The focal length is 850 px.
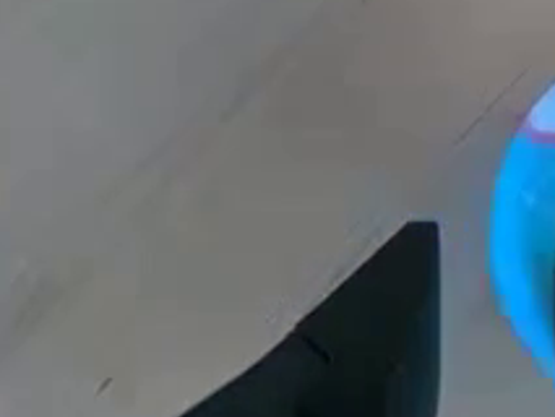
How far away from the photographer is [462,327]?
0.425ft

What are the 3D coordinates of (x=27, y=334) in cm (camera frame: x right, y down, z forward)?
(-3.4, 1.7, 12.9)

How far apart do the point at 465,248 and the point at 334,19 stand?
40 mm

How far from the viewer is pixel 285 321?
129mm

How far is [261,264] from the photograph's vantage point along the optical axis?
5.03 inches

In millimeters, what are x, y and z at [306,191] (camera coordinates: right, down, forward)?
(5, -3, 126)

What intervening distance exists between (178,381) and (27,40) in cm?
5.3

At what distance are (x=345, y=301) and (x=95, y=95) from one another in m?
0.057

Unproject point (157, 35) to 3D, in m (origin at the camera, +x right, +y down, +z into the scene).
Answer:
(-0.016, -0.025, 0.122)

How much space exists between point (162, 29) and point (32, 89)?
2.0 centimetres

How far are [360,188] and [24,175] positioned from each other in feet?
0.155

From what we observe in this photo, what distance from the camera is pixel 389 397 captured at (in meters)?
0.069

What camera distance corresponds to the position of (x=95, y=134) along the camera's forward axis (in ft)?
0.408

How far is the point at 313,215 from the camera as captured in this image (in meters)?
0.126

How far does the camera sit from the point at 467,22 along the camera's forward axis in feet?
0.399

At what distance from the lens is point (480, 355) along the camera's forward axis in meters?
0.130

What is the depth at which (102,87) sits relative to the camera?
12.3 cm
